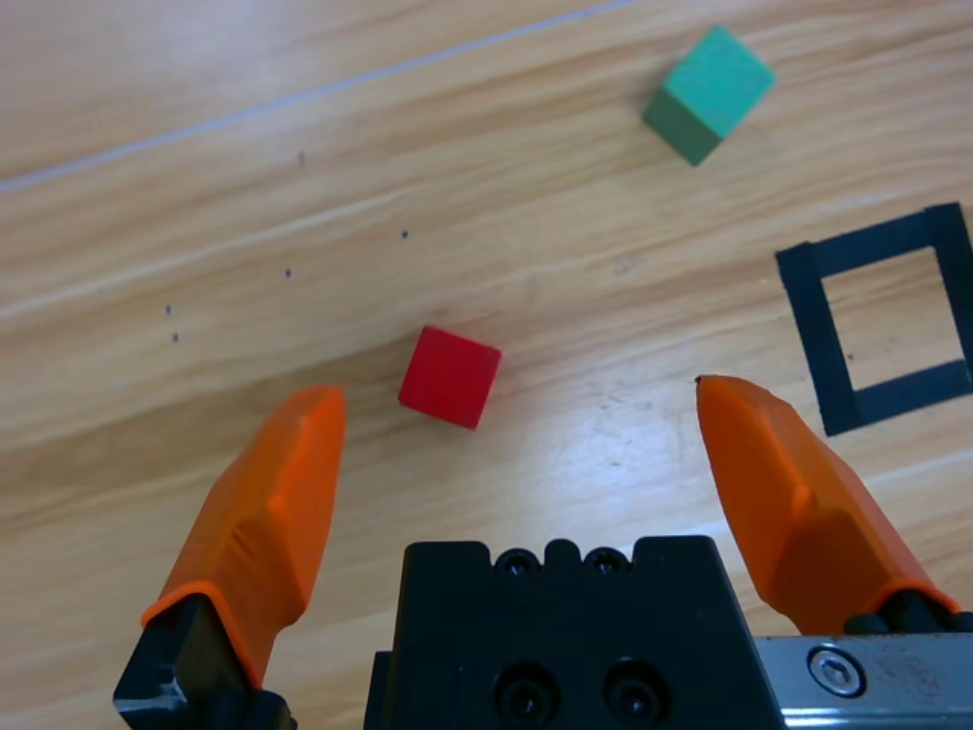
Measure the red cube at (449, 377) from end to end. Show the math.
True size ≈ 4.1 cm
Opposite edges: (436, 416), (463, 338)
Size in the image = √((463 − 436)² + (416 − 338)²) = 83 px
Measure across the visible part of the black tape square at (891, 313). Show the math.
True size ≈ 10.0 cm
Opposite edges: (867, 228), (918, 408)
Size in the image = √((918 − 867)² + (408 − 228)²) = 187 px
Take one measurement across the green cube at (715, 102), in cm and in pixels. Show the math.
True size ≈ 4.0 cm
Opposite edges: (676, 67), (738, 123)
Size in the image = √((738 − 676)² + (123 − 67)²) = 84 px
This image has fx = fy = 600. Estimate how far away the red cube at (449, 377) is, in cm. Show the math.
Depth = focal length × true size ÷ size in the image = 600 × 4.1 ÷ 83 = 29.6 cm
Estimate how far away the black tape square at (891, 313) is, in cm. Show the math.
Depth = focal length × true size ÷ size in the image = 600 × 10.0 ÷ 187 = 32.1 cm
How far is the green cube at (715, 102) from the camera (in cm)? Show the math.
Depth = focal length × true size ÷ size in the image = 600 × 4.0 ÷ 84 = 28.6 cm
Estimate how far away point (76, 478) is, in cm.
32.9
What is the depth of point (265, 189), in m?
0.326
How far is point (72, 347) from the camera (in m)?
0.329
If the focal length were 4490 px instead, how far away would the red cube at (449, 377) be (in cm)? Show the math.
Depth = focal length × true size ÷ size in the image = 4490 × 4.1 ÷ 83 = 221.8 cm
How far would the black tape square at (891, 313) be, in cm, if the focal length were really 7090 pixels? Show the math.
Depth = focal length × true size ÷ size in the image = 7090 × 10.0 ÷ 187 = 379.1 cm
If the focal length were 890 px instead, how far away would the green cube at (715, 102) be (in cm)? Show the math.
Depth = focal length × true size ÷ size in the image = 890 × 4.0 ÷ 84 = 42.4 cm
